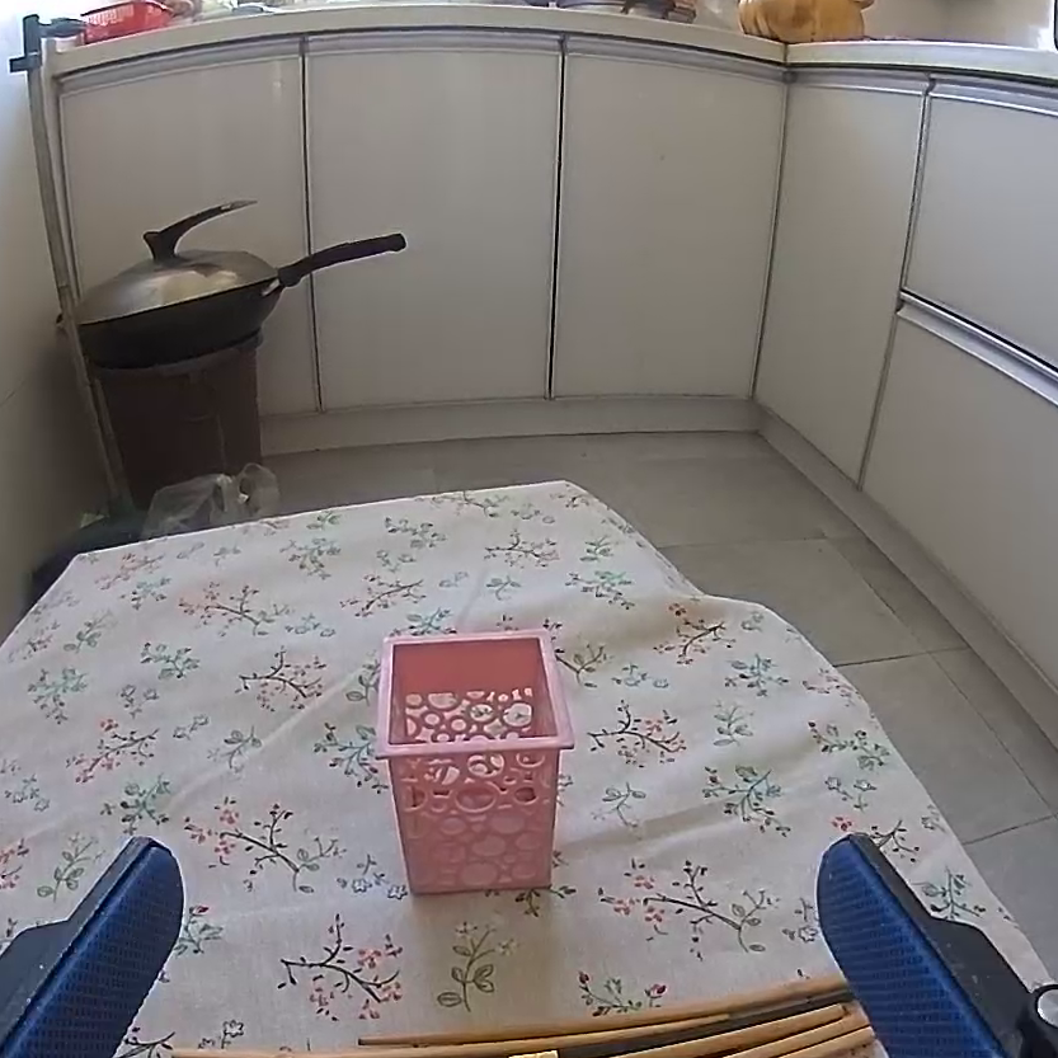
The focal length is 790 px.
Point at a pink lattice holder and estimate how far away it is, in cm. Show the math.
Position in the image: (473, 713)
Edge pixels: (471, 635), (481, 887)
Size in pixels = √((481 - 471)² + (887 - 635)²) = 252 px
Real size ≈ 11.7 cm
Distance = focal length × real size / size in pixels = 790 × 11.7 / 252 = 36.7 cm
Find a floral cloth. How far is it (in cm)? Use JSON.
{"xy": [189, 685], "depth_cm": 46.4}
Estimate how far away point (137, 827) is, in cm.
38.0
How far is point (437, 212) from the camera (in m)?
1.11
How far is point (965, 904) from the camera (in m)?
0.34
